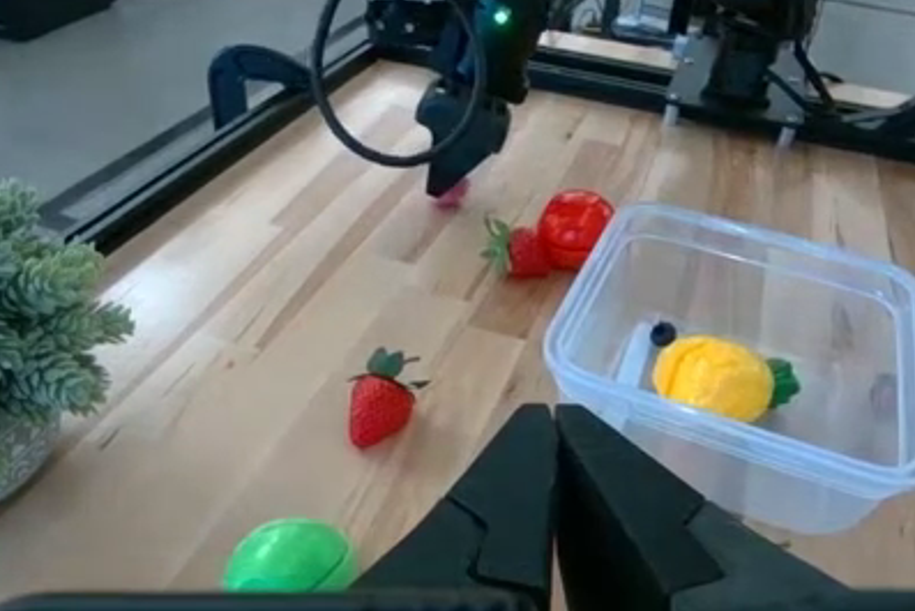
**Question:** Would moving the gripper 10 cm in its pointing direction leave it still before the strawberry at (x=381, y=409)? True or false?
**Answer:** True.

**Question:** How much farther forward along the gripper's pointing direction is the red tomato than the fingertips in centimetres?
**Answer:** 38.0 cm in the pointing direction.

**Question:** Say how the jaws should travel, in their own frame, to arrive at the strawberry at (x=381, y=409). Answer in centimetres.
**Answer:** The hand-frame displacement from the fingertips to the strawberry at (x=381, y=409) is 6.7 cm to the left, 11.3 cm down and 23.0 cm forward.

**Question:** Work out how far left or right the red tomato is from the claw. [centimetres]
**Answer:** Just about 3.9 cm to the right.

